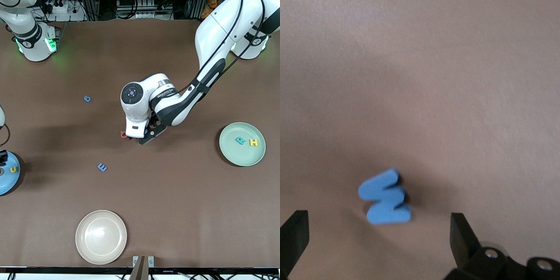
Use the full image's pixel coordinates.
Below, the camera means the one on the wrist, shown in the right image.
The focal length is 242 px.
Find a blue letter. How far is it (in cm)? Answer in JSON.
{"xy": [385, 197], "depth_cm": 17.4}
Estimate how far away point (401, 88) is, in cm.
16.8
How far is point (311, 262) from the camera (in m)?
0.194
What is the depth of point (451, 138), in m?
0.169
